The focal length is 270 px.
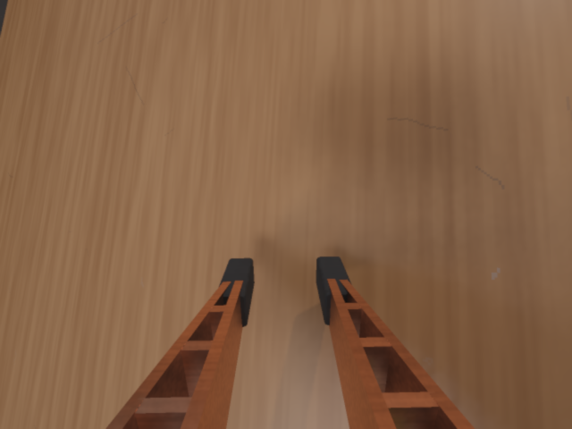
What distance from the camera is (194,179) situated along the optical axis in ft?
0.464

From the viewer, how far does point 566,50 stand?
87mm

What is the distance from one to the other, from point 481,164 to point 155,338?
0.160 metres

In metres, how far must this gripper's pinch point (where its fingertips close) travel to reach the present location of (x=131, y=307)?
0.099

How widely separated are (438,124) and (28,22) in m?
0.351

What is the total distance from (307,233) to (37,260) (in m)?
0.195

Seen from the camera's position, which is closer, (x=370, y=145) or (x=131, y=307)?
(x=370, y=145)

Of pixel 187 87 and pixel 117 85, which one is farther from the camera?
pixel 117 85

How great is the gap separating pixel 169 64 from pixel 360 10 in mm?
110

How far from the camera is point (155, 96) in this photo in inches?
6.40

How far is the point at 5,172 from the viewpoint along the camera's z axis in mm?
222

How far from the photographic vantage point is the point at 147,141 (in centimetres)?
16.0

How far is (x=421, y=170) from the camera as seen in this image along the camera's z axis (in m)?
0.099

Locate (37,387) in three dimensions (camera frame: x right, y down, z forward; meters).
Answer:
(-0.152, 0.106, 0.167)

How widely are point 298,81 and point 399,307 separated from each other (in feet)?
0.340

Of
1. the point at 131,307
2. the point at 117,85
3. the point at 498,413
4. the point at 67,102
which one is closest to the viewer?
the point at 498,413

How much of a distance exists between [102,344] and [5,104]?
0.239m

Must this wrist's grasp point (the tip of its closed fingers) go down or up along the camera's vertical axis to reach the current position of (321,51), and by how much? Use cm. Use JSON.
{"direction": "up", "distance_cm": 9.4}

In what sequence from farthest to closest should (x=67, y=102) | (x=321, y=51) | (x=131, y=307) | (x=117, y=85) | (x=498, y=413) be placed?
(x=67, y=102) > (x=117, y=85) > (x=131, y=307) > (x=321, y=51) > (x=498, y=413)

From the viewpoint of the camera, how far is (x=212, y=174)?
0.137 meters

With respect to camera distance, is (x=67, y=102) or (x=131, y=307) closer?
(x=131, y=307)

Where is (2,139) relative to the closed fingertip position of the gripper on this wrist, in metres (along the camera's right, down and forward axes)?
(-0.242, -0.084, 0.134)

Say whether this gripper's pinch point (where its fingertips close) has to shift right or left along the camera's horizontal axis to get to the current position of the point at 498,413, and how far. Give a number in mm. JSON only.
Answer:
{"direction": "right", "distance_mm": 64}

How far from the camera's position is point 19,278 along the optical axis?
0.192 metres

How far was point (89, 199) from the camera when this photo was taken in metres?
0.173

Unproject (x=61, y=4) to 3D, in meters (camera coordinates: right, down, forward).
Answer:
(-0.186, -0.173, 0.225)

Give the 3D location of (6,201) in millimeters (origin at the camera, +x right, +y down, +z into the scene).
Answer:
(-220, -10, 215)
